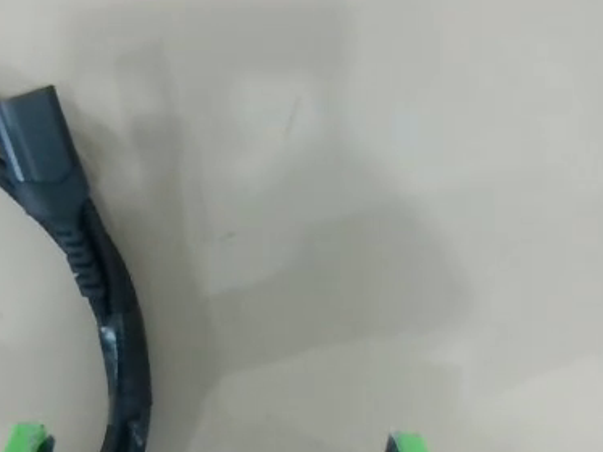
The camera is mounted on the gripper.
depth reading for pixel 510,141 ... 0.16 m
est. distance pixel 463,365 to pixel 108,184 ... 0.12 m
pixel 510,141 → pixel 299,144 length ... 0.06 m
